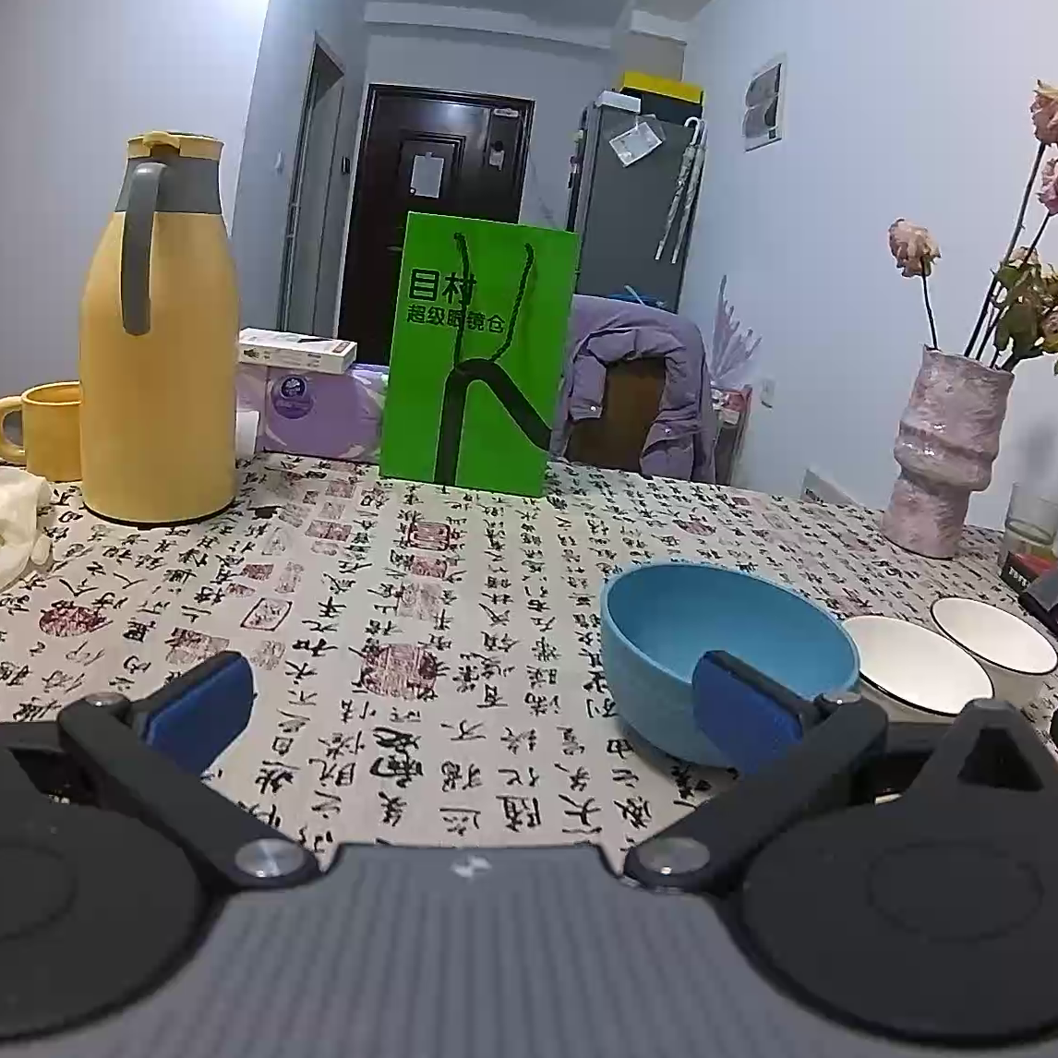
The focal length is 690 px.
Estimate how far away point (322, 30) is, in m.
3.18
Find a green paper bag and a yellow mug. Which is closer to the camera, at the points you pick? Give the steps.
Green paper bag: pixel (478, 354), depth: about 68.1 cm
Yellow mug: pixel (44, 432), depth: about 56.4 cm
Comparison: 56.4 < 68.1
Answer: yellow mug
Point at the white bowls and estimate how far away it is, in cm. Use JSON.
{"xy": [917, 667], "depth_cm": 38.5}
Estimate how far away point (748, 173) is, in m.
2.33
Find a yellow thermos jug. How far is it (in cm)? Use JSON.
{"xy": [155, 354], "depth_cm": 48.2}
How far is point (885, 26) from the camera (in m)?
1.28
